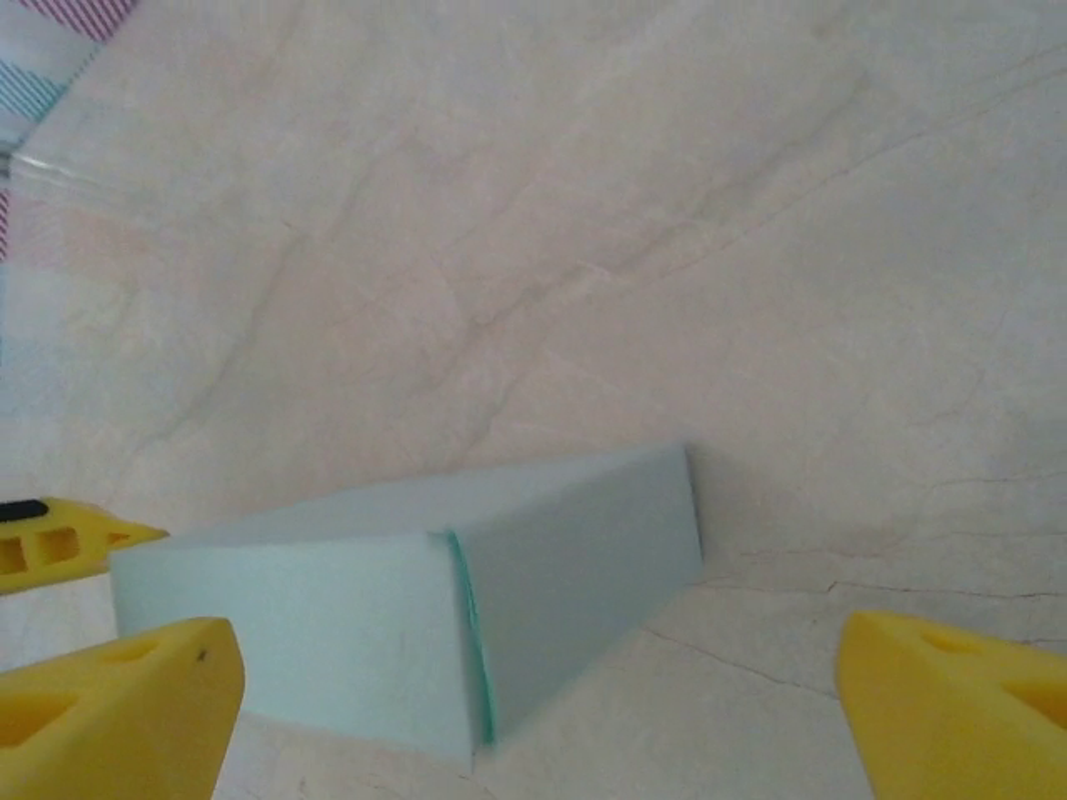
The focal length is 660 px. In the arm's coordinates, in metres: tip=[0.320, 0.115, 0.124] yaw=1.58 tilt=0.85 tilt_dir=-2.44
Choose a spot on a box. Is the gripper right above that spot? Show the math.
Box: at (417, 609)
Where the gripper would land: (776, 574)
Gap right in the picture ≈ -0.031 m
Gap up in the picture ≈ 0.002 m
Picture right, in the arm's axes = (cos(yaw), sin(yaw)) = (cos(1.58), sin(1.58)) = (-0.009, 1.000)
Picture up, in the arm's axes = (-sin(yaw), cos(yaw)) = (-1.000, -0.009)
Move = gap right * picture right + gap up * picture up = -0.031 * (-0.009, 1.000) + 0.002 * (-1.000, -0.009) = (-0.002, -0.031) m
Target = tip + move = (0.320, 0.115) + (-0.002, -0.031) = (0.318, 0.084) m
Distance to move = sqrt((-0.002)^2 + (-0.031)^2) = 0.031 m
Lined up (within 0.02 m)? 0.031 >= 0.02, so no
